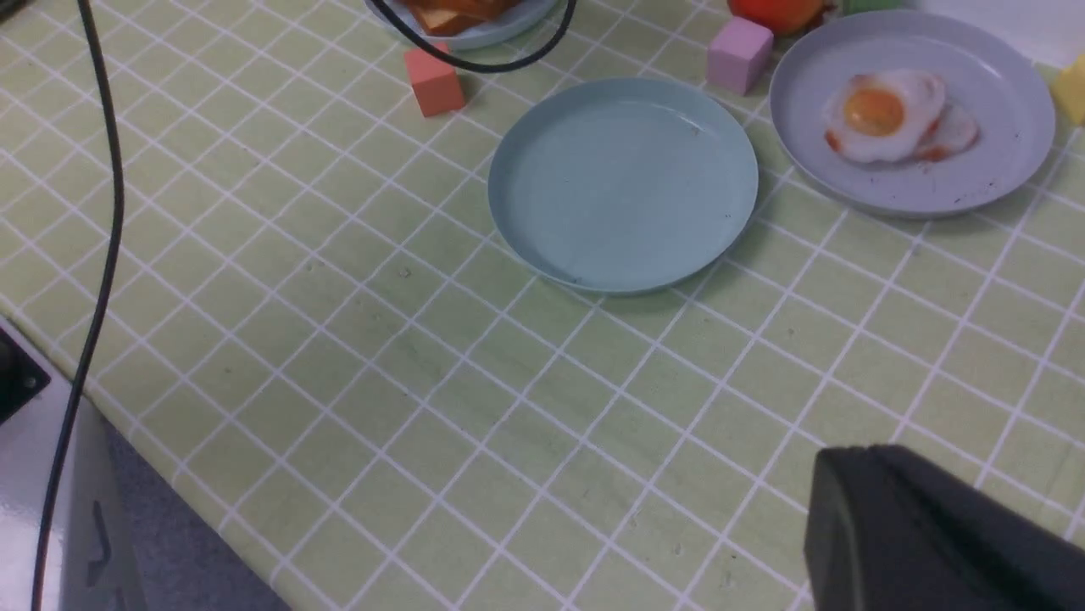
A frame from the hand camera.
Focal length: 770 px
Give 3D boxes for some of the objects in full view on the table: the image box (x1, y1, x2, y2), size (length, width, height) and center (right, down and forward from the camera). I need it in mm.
gray bread plate: [770, 10, 1055, 218], [175, 172, 18], [258, -140, 544] mm
pink block: [706, 17, 773, 95], [38, 37, 35], [148, -182, 576] mm

